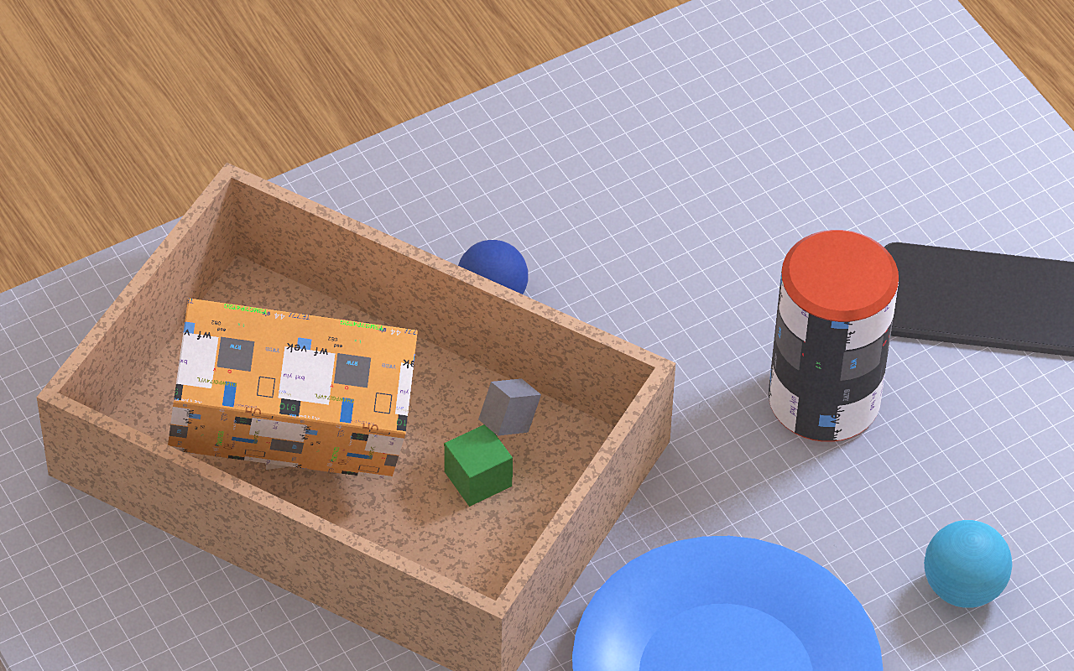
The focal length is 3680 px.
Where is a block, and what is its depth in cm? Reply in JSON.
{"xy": [477, 465], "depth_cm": 209.2}
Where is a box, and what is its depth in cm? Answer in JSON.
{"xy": [292, 389], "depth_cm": 202.3}
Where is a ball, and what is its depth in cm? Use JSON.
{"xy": [967, 564], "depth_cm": 204.0}
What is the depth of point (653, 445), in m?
2.114
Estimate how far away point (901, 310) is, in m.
2.196
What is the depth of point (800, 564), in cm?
207.2
